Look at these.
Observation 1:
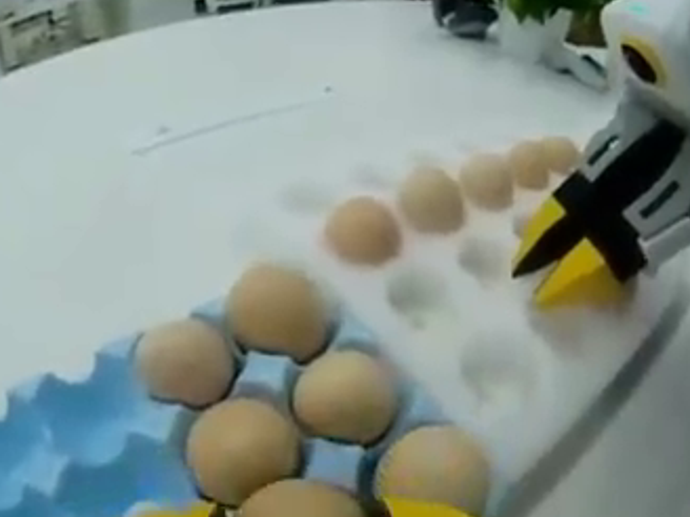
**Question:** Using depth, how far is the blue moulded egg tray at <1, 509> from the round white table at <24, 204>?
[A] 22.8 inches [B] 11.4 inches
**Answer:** B

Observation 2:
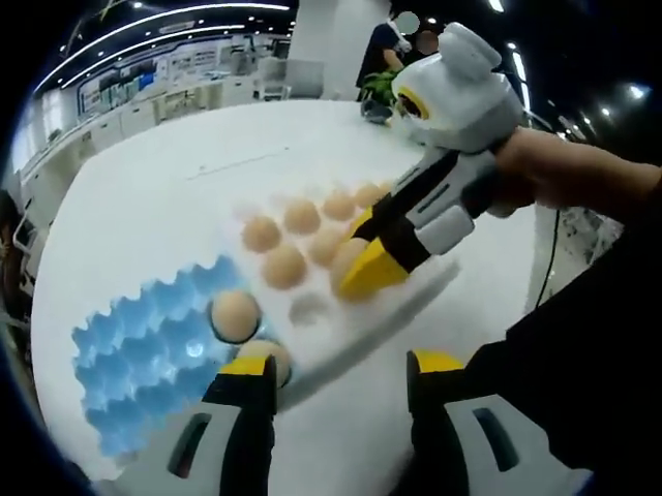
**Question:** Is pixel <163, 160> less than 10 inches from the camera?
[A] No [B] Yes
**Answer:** A

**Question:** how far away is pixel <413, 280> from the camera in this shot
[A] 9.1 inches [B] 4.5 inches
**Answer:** A

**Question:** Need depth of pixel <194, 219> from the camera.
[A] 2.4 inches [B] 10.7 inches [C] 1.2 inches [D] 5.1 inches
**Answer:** B

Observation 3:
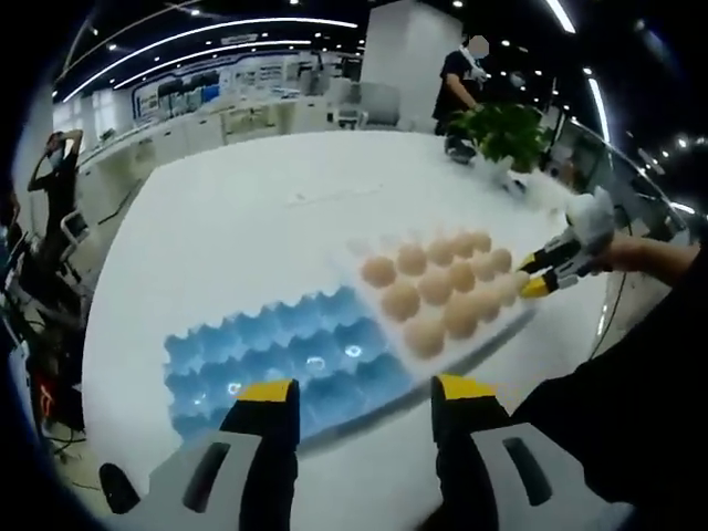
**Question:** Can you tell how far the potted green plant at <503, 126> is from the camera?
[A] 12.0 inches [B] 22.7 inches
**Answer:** B

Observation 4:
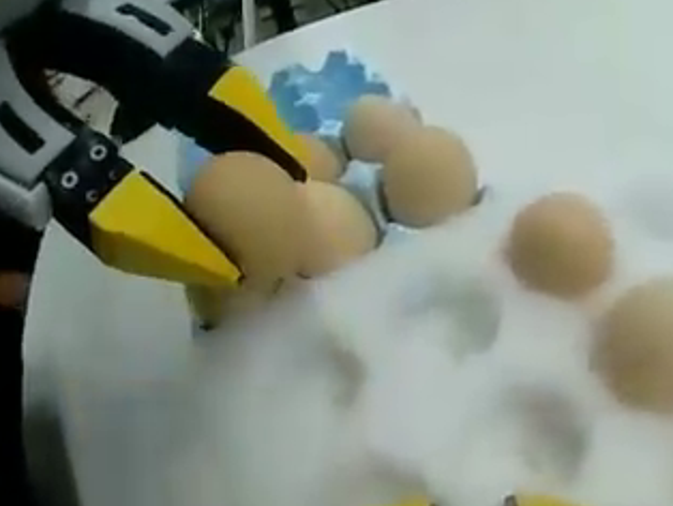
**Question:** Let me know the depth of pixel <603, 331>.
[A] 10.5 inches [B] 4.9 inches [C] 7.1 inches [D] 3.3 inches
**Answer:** B

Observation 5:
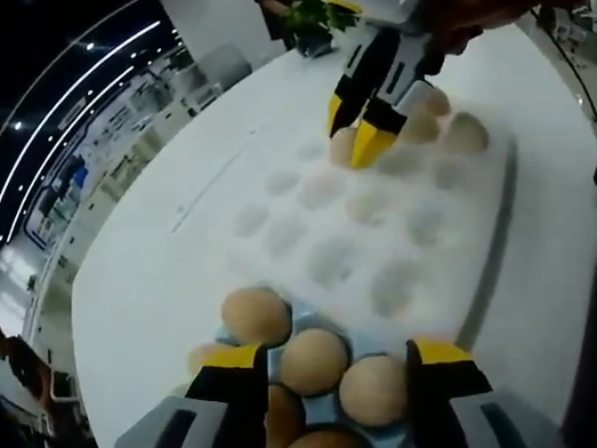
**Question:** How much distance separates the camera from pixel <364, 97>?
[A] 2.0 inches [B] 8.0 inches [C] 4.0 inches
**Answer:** B

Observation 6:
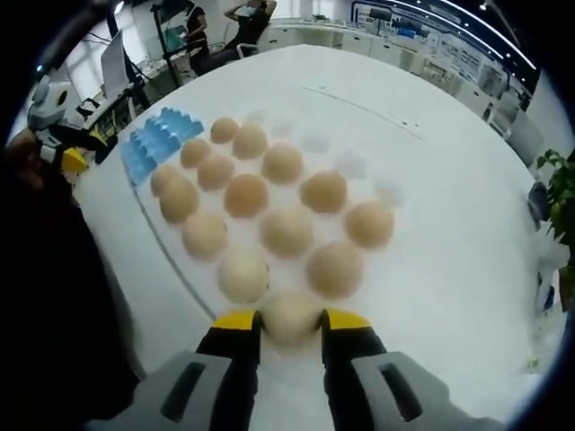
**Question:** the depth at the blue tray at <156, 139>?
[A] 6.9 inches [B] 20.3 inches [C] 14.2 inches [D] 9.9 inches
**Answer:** D

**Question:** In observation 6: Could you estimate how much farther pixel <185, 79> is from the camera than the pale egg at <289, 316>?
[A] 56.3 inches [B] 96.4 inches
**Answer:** A

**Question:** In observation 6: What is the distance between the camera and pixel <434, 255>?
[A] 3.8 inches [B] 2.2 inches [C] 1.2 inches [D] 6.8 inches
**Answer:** D

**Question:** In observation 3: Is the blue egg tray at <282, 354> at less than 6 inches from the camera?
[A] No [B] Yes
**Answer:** A

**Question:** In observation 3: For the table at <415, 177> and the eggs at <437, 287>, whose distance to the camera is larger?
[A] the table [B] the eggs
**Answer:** A

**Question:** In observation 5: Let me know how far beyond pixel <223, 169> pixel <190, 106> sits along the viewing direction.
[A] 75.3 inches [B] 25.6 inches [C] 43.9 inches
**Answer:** A

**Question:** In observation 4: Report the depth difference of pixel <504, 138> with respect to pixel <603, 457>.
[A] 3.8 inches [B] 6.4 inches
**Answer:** B

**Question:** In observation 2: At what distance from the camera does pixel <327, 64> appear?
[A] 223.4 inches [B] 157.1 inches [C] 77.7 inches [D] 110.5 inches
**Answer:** C

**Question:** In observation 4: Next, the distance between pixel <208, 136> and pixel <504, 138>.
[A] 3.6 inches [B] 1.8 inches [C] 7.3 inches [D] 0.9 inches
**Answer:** C

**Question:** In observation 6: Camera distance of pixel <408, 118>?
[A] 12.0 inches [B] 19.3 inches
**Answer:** A

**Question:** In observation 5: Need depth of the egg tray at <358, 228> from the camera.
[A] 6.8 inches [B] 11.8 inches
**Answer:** A

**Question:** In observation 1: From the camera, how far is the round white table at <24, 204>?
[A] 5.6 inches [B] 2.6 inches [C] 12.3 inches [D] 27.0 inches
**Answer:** C

